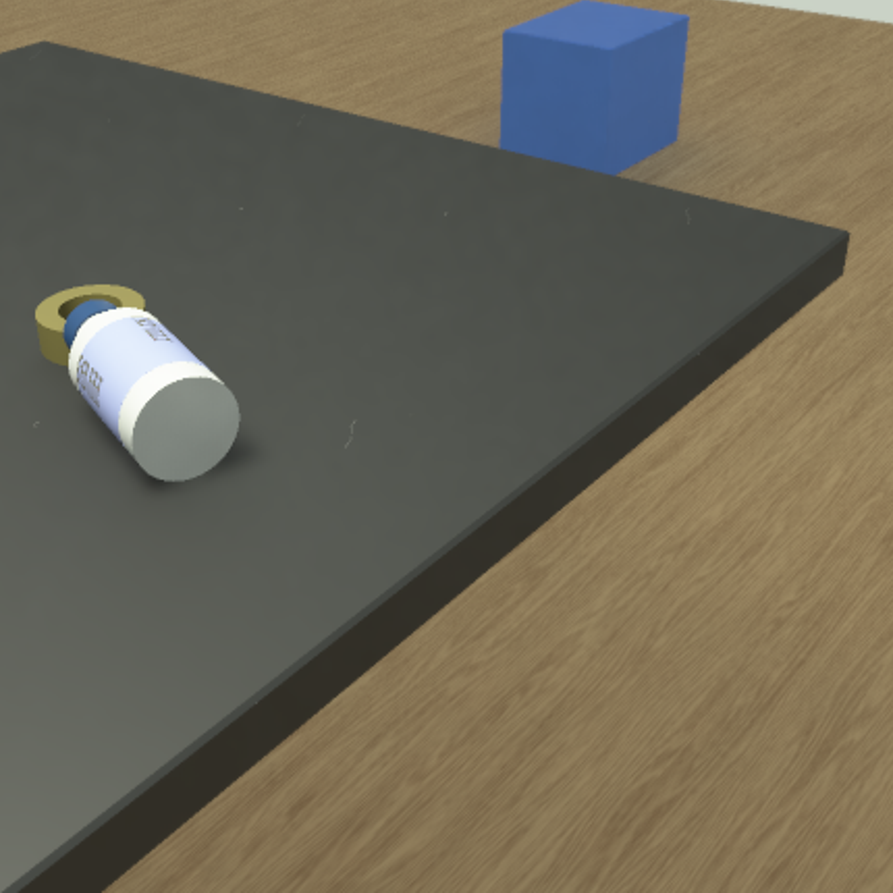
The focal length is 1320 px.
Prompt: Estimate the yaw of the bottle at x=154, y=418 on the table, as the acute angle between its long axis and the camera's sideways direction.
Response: approximately 56°

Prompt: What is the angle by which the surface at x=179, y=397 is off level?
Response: approximately 90°

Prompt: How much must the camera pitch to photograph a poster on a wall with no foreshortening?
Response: approximately 32°

